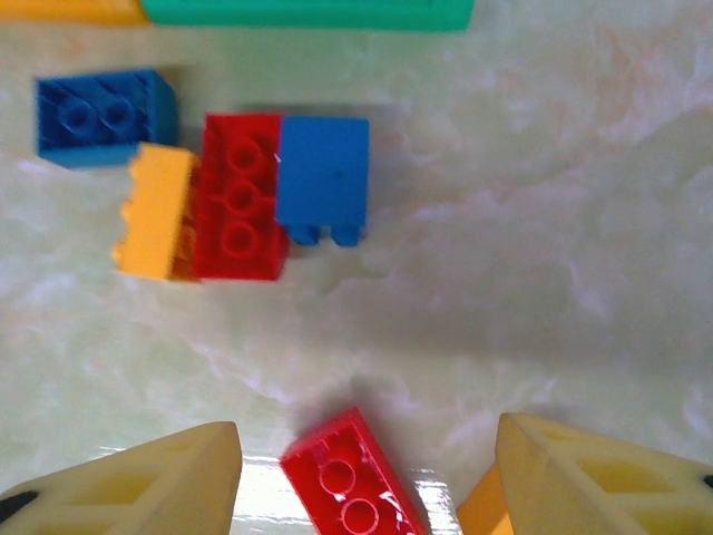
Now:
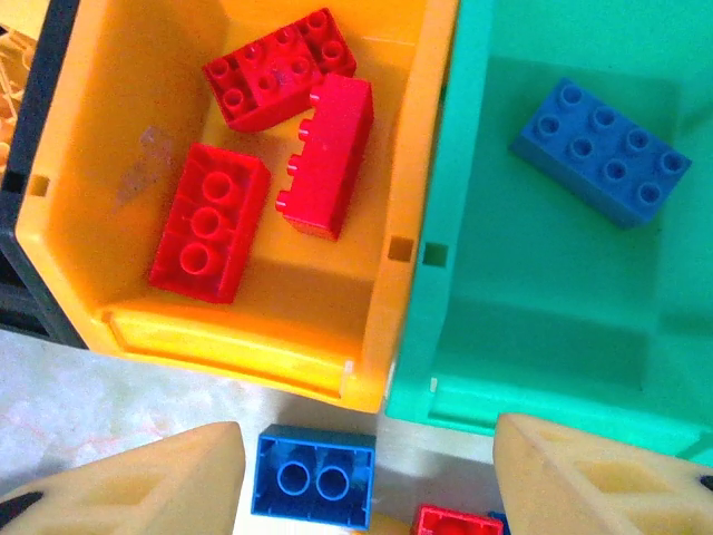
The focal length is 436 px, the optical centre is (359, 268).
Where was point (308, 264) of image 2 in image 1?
out of view
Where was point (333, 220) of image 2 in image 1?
out of view
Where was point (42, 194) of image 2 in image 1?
out of view
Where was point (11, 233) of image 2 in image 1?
out of view
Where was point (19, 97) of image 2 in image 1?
out of view
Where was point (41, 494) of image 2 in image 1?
on the gripper
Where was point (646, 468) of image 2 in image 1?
on the gripper
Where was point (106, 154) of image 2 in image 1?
out of view
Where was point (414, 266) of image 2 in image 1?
out of view
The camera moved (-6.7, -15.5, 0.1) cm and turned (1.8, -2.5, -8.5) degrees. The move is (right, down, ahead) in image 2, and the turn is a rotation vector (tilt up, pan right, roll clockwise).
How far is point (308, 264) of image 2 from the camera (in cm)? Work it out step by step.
Match in image 1: out of view, so can't triangulate
Depth by eye ~ 20.1 cm
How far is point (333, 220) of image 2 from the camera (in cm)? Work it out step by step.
Match in image 1: out of view, so can't triangulate
Depth by eye ~ 17.9 cm
